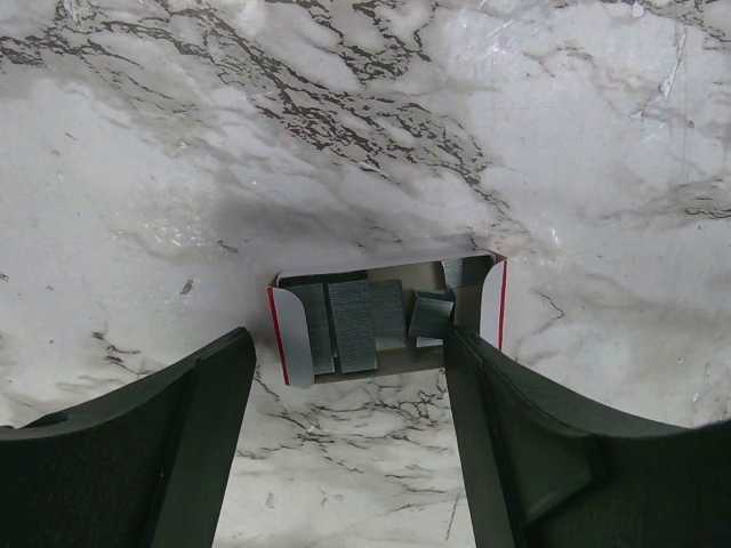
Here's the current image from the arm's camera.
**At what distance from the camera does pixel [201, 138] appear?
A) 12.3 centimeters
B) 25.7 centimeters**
A)

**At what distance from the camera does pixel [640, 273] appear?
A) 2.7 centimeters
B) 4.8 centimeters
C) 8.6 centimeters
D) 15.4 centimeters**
D)

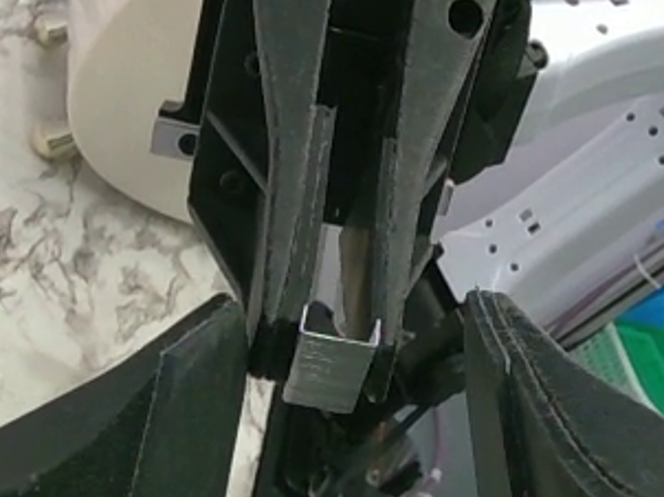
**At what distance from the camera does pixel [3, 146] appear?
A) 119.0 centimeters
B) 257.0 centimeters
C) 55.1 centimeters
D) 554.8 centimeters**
C)

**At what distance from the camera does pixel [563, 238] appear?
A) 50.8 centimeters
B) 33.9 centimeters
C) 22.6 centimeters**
A)

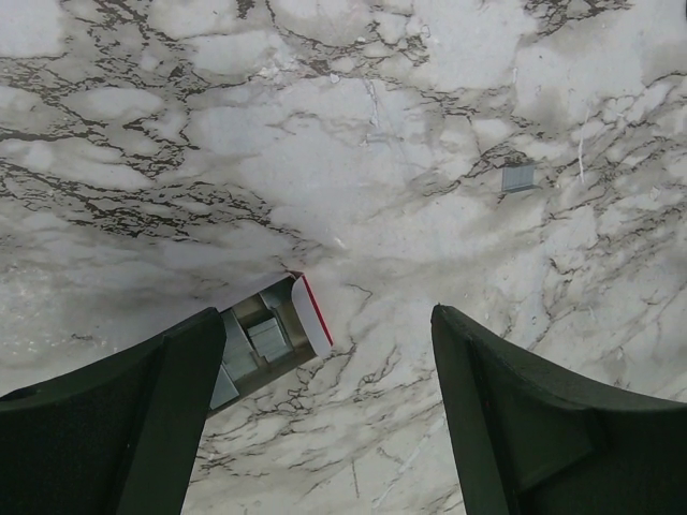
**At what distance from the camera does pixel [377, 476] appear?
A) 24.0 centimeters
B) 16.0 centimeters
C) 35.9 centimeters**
A)

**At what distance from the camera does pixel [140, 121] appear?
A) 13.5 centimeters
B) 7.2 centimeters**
A)

